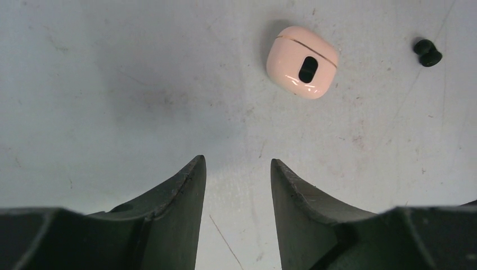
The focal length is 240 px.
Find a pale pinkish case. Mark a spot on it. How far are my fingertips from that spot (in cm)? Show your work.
Where the fingertips would meet: at (236, 164), depth: about 14.9 cm
Pale pinkish case: at (302, 62), depth: about 16.9 cm
Ahead = object depth - fingertip depth = 16.9 - 14.9 = 2.0 cm
Right of the fingertips: about 4.6 cm
Down from the fingertips: about -6.9 cm
Distance = sqrt(ahead^2 + right^2 + down^2) = sqrt(2.0^2 + 4.6^2 + (-6.9)^2) = 8.5 cm
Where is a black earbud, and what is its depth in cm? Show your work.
Position in the image: (426, 50)
Opposite edges: (417, 42), (435, 64)
Span in pixels = sqrt((435 - 417)^2 + (64 - 42)^2) = 28 px
Real span: about 2.7 cm
Depth = focal length * real span / span in pixels = 240 * 2.7 / 28 = 23.1 cm
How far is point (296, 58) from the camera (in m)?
0.168
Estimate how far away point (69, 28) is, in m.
0.145
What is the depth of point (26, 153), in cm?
14.6
